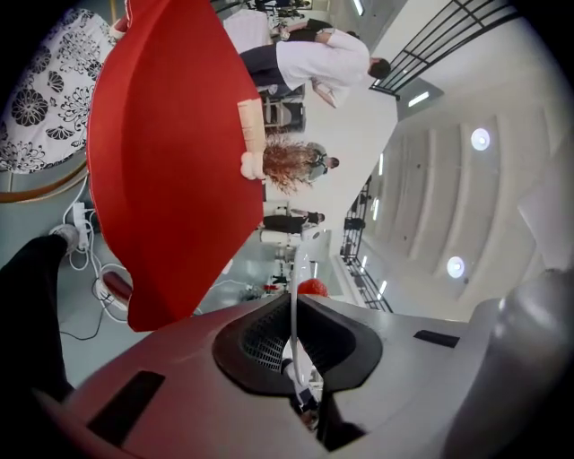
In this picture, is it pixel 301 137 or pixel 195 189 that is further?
pixel 301 137

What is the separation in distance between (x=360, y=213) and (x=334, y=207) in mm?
2236

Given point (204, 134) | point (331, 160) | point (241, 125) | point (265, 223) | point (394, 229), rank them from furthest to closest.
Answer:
point (394, 229) > point (265, 223) > point (331, 160) > point (241, 125) > point (204, 134)

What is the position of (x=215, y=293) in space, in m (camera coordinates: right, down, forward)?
(-0.889, 0.781, 1.399)

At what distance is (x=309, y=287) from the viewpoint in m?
0.117

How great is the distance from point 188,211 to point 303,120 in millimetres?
2903

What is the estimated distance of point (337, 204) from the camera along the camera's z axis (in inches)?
131.30

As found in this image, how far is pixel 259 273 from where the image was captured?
3236mm

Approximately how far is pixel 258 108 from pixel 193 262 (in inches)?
21.80

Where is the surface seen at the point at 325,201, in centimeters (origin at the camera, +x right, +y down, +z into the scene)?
(85.7, -66.7, 327.6)

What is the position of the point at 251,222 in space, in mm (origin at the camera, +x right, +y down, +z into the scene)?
(-173, -23, 585)

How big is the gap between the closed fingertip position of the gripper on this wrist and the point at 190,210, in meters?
0.241

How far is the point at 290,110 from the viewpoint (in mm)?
2024

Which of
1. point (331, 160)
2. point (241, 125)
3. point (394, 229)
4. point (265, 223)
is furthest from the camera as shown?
point (394, 229)

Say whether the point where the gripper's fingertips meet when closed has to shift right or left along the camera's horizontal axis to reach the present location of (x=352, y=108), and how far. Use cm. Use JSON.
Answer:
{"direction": "right", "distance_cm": 144.9}

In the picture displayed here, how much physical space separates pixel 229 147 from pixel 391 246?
6.463m

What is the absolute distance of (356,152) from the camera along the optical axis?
2817 mm

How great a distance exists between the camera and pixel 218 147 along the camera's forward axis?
0.288 metres

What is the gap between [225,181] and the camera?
345 millimetres

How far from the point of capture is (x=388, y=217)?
511.1 cm

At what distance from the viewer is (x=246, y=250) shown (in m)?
2.444

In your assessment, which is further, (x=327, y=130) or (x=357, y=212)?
(x=357, y=212)

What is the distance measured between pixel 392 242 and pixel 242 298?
585.1cm

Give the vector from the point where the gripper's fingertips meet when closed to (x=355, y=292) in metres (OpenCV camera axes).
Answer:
(1.828, 1.781, 3.298)

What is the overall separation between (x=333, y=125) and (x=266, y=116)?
5.411 ft

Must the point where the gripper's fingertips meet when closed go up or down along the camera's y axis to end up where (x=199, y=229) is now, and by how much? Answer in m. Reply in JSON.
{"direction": "up", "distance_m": 0.051}
